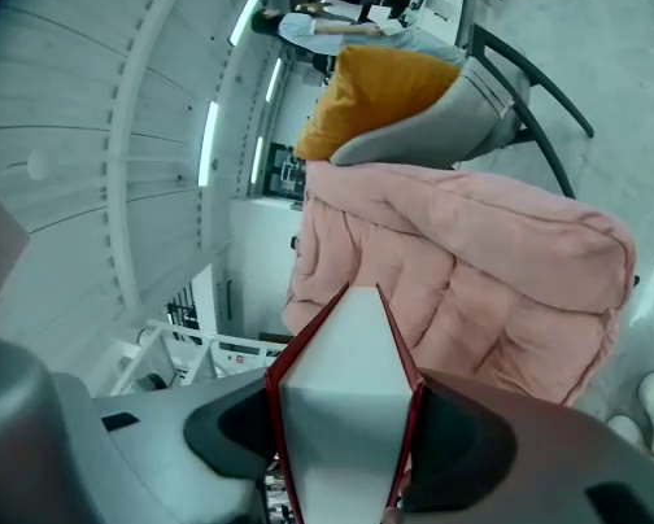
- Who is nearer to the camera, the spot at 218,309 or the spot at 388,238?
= spot at 388,238
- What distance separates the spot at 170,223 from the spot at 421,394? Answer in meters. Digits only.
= 3.52
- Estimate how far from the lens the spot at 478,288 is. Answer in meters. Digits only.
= 0.36
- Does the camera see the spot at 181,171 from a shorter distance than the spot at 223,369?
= no
